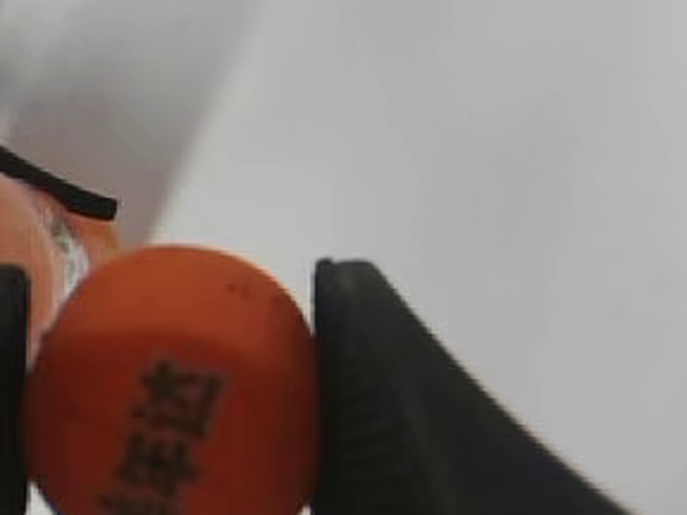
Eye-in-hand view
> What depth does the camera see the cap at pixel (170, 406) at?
About 0.108 metres from the camera.
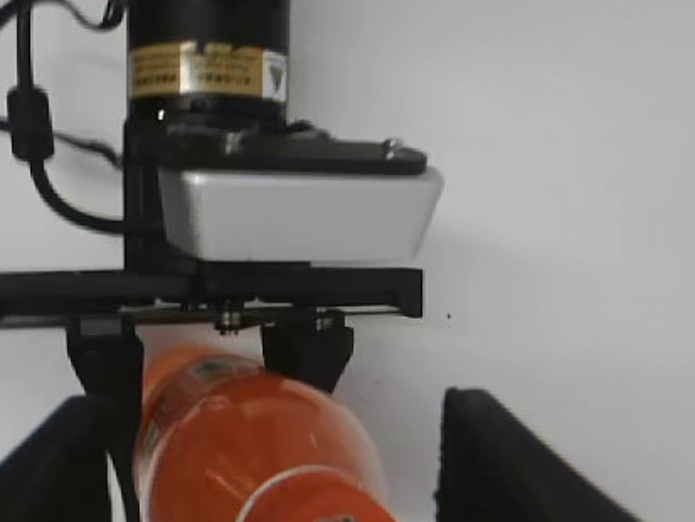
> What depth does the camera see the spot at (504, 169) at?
About 0.416 metres from the camera.
